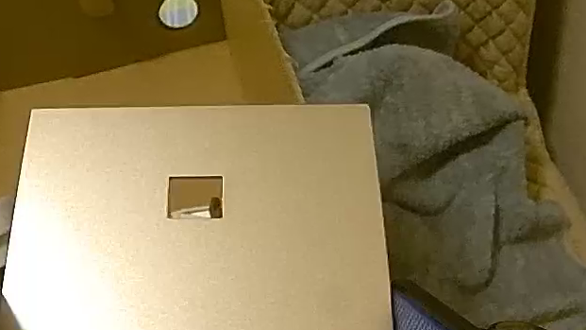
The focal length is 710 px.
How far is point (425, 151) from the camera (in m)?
0.668
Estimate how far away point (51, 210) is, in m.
0.145
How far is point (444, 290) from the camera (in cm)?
62.1
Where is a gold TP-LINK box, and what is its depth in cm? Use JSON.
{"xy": [196, 290], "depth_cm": 13.3}
